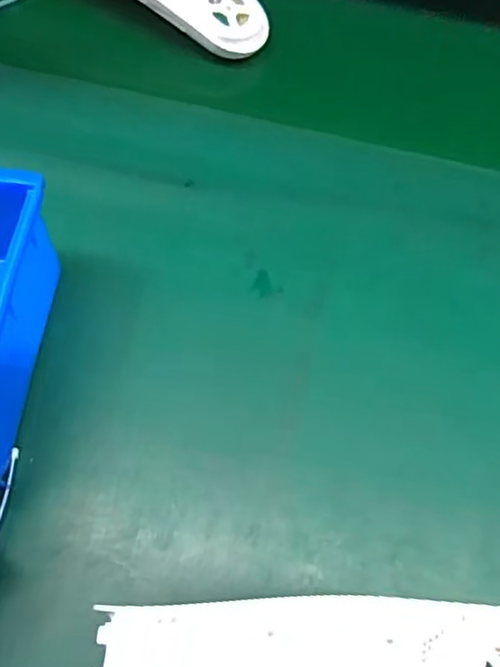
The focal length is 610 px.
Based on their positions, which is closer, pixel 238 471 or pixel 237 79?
pixel 238 471

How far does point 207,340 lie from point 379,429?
10.3cm

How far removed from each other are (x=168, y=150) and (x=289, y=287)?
4.67 inches

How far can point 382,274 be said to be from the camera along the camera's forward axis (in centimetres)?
34.7

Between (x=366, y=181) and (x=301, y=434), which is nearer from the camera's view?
(x=301, y=434)

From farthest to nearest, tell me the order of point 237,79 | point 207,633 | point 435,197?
point 237,79, point 435,197, point 207,633

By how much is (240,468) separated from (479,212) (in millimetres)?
207

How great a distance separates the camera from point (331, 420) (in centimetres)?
31.8

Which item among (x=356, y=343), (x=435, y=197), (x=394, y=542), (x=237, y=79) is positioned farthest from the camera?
(x=237, y=79)

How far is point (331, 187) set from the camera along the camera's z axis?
376 mm

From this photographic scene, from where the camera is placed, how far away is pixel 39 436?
0.31m

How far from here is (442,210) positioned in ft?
1.20

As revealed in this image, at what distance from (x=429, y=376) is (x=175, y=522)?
0.15 m

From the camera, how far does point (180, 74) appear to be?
1.540ft

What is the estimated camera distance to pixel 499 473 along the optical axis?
311mm

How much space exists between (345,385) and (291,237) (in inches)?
3.72

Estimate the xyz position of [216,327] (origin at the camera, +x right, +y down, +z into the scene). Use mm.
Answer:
(-18, -3, 337)

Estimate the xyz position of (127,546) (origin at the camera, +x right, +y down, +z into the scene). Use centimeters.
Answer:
(-5.9, 10.3, 29.2)

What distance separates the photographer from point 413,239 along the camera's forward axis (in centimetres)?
35.7

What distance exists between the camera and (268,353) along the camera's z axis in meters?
0.33

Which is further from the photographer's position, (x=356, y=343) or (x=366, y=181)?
(x=366, y=181)

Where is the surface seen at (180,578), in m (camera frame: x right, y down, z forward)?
(-0.033, 0.116, 0.286)

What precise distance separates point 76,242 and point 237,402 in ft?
0.43
